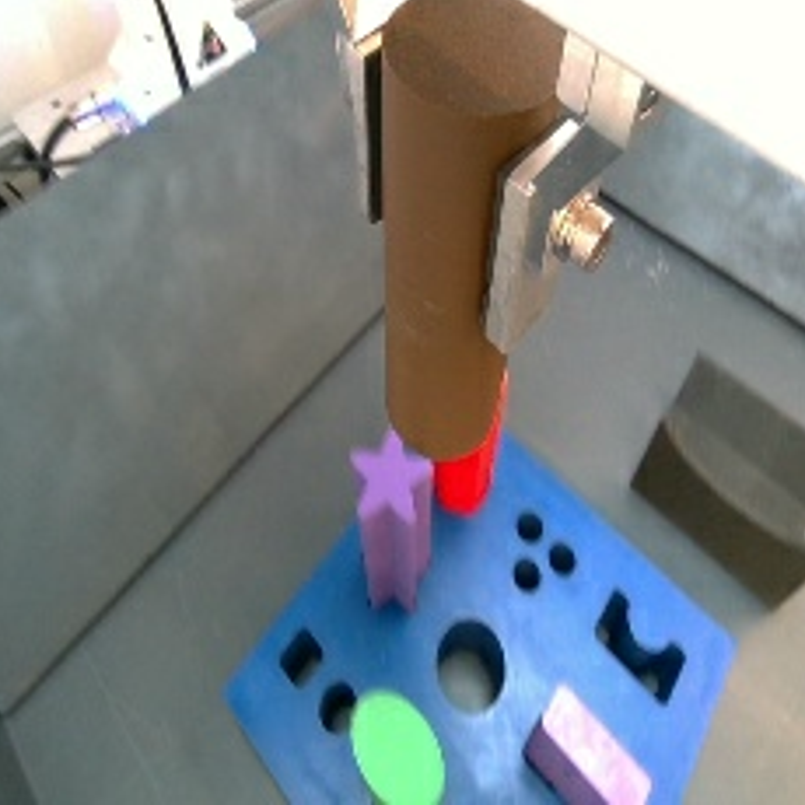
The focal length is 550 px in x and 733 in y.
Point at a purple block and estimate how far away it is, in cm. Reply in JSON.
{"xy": [397, 498], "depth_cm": 27.9}
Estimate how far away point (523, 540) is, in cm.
41.1
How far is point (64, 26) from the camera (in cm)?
76.2
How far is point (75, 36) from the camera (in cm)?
77.7
